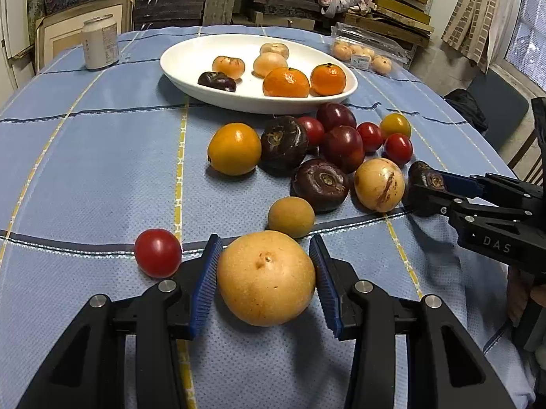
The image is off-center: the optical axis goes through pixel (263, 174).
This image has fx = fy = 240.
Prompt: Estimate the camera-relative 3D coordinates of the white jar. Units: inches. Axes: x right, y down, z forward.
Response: (-10.5, -8.6, 10.8)

